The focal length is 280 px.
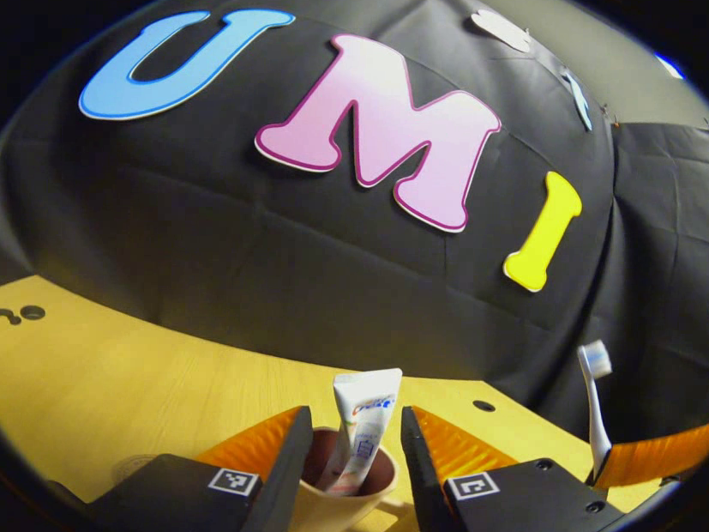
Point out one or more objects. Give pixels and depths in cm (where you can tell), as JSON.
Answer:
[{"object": "white toothpaste tube", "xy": [363, 428], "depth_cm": 12.0}, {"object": "beige handled cup", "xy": [338, 510]}]

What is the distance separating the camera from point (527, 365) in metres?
0.645

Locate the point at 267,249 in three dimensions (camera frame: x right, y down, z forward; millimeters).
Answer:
(-123, -28, 374)

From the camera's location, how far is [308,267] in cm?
39.7

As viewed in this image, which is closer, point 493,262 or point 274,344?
point 274,344

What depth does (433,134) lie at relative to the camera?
0.379m

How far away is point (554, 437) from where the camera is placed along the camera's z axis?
0.354 m

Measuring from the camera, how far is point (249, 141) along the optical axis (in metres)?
0.314

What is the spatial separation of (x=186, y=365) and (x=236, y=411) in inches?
4.48

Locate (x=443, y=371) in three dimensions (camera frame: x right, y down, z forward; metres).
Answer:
(0.203, 0.268, 0.556)

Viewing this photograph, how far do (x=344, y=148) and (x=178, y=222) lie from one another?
0.258 meters

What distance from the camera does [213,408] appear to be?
245mm

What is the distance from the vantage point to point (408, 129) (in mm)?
366

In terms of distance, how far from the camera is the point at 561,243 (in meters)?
0.533

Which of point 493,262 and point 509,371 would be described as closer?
point 493,262

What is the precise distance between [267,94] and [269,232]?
228mm

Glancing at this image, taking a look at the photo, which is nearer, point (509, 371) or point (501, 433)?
point (501, 433)

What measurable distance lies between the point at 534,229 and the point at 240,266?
0.571 m
